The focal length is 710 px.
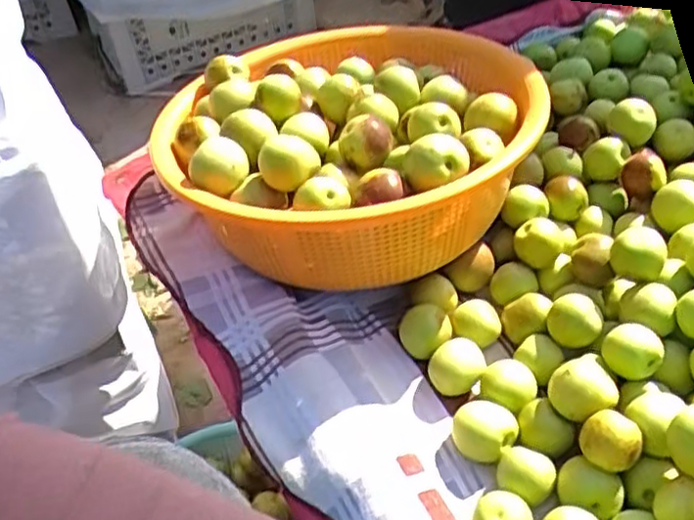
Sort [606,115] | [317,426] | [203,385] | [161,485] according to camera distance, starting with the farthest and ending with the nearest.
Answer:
[203,385] → [606,115] → [317,426] → [161,485]

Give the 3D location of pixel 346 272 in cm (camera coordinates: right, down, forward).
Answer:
(-0.1, 0.8, 45.2)

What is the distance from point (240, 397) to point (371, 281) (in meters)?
0.110

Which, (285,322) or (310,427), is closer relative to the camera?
(310,427)

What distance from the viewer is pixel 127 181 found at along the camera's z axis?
2.027 feet

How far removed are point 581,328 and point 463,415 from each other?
90mm

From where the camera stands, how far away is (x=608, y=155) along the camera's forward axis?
0.533 metres

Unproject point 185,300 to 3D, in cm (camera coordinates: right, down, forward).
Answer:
(-10.9, 2.7, 48.3)

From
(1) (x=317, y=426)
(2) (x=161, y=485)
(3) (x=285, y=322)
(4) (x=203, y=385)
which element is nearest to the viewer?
(2) (x=161, y=485)

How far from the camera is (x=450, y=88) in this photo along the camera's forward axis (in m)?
0.501

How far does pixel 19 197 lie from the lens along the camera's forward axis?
0.522 metres

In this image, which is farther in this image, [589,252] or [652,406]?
[589,252]

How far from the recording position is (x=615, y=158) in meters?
0.530

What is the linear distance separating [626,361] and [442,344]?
0.356ft

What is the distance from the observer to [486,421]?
411 mm

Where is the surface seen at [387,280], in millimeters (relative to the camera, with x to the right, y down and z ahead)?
(26, 13, 464)

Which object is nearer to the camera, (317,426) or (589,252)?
(317,426)

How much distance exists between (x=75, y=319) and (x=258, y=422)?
245 millimetres

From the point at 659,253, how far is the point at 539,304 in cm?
7.9

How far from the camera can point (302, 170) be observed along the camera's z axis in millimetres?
434

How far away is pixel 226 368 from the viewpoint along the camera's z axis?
46.1 centimetres

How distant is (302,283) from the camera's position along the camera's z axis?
0.472m

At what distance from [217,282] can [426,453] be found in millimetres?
182
